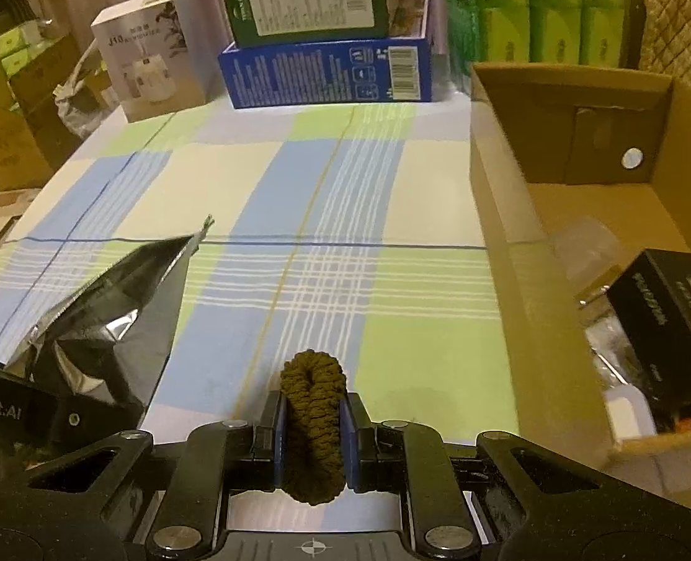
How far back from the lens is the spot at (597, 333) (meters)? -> 0.287
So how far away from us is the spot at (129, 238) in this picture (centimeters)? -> 44.6
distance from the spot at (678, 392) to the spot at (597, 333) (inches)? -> 3.4
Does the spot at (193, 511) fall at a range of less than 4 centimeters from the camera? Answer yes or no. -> No.
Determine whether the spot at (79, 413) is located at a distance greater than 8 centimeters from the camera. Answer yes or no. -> Yes.
